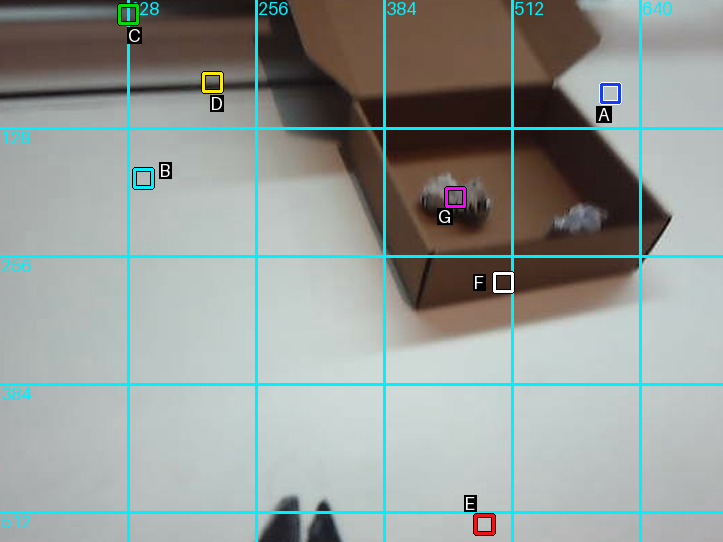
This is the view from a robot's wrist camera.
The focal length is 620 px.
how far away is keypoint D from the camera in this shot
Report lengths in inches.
~24.8 in.

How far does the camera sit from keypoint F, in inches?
~18.8 in.

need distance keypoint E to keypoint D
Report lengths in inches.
~19.0 in.

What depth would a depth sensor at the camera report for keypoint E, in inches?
~14.6 in.

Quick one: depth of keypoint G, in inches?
~20.7 in.

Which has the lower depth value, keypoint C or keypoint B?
Keypoint B.

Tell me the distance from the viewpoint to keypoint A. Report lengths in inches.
~27.9 in.

